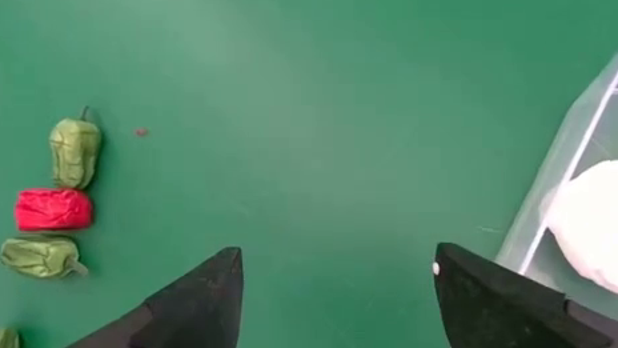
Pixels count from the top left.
Ignoring sideways offset, the tiny red pepper at pixel [48, 208] is ahead of the fingertips along the gripper's pointing direction by 10 cm.
The straight-line distance between the gripper tips and the green pepper at pixel [75, 135] is 17 cm.
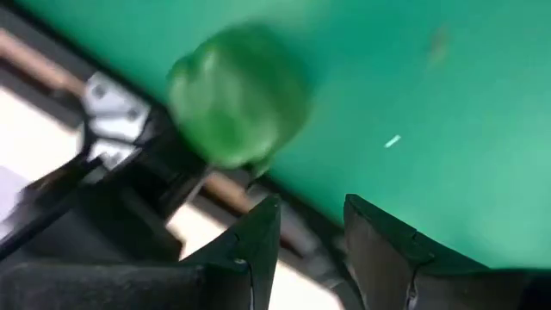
Ignoring sideways offset, the green pepper at pixel [239, 90] is ahead of the fingertips along the gripper's pointing direction by 8 cm.
